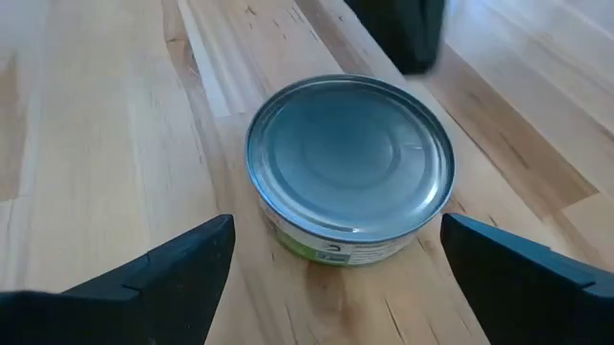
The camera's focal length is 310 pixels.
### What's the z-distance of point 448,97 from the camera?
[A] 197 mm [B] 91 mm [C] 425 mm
A

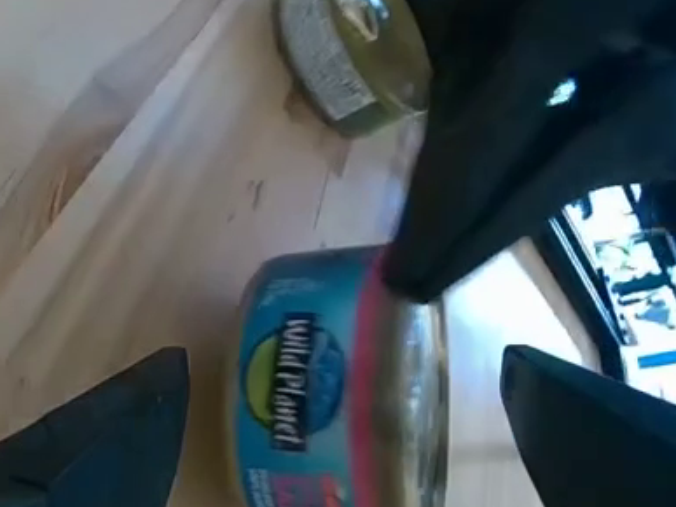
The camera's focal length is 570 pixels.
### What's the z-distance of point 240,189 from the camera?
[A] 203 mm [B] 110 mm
A

